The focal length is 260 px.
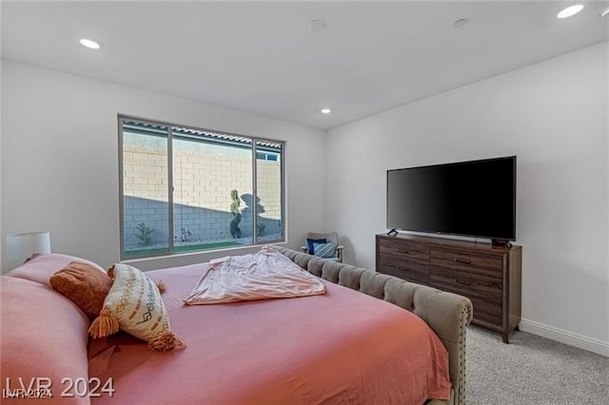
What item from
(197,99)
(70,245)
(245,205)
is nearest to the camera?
(70,245)

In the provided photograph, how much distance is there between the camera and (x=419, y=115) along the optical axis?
3545 mm

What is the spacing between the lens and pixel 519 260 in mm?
2625

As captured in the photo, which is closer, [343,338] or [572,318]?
[343,338]

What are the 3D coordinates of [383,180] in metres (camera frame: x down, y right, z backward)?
(-0.34, 1.20, -3.99)

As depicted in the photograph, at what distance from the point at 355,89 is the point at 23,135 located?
3.49 meters

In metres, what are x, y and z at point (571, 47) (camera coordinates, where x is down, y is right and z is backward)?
(-1.39, 2.38, -2.33)

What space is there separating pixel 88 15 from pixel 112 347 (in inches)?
89.2

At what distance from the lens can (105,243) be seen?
9.62 feet

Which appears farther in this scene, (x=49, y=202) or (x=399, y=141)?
(x=399, y=141)

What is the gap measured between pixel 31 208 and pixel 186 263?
64.0 inches

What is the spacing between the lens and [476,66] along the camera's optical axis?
2639mm

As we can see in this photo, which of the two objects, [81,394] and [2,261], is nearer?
[81,394]

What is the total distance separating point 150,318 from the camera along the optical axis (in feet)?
3.99

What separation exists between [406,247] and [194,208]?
2906 millimetres

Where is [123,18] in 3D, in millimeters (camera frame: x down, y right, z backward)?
(-1365, -1344, -1937)

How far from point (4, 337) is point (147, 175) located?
2.93m

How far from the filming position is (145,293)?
136 cm

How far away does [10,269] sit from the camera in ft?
6.97

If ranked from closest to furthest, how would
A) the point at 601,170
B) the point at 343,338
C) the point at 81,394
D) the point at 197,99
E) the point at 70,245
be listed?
the point at 81,394 → the point at 343,338 → the point at 601,170 → the point at 70,245 → the point at 197,99

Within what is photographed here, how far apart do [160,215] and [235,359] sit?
9.54 feet

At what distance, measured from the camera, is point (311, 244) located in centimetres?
430

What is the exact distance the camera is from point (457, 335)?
4.60 ft
